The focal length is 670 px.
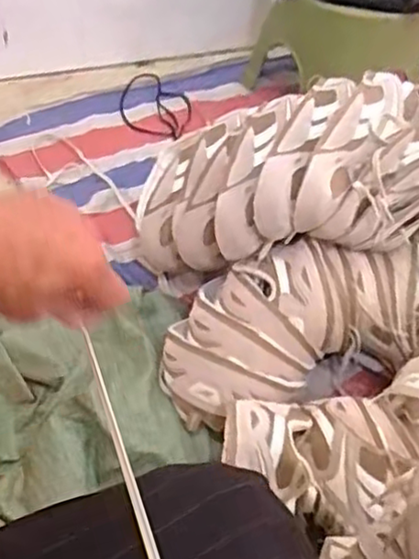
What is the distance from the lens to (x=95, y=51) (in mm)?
1650

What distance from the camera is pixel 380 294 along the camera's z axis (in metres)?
0.882

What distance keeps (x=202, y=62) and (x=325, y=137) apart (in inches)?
33.96

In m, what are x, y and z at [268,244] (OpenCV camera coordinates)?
(0.069, -0.043, 0.859)

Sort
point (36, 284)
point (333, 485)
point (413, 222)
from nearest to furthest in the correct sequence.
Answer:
1. point (36, 284)
2. point (333, 485)
3. point (413, 222)

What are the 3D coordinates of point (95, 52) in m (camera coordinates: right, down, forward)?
(-0.286, -0.562, 1.650)

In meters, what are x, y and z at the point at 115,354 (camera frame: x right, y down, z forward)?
(-0.126, 0.100, 0.876)

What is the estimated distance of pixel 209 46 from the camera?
1.632 m

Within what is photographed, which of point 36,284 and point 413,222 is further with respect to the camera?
point 413,222

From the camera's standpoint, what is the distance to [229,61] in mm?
1573

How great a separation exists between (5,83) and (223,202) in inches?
40.83

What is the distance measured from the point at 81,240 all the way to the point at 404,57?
1.152m

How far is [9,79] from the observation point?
1.633m

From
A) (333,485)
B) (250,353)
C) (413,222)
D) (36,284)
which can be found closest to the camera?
(36,284)

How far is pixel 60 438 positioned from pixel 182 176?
0.402m

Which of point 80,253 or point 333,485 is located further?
point 333,485

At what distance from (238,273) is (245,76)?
2.692ft

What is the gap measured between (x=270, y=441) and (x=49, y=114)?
103.1 cm

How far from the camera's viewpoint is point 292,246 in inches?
33.56

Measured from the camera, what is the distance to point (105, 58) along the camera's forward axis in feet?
5.393

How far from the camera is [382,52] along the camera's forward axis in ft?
4.422

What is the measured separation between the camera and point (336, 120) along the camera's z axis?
2.647ft
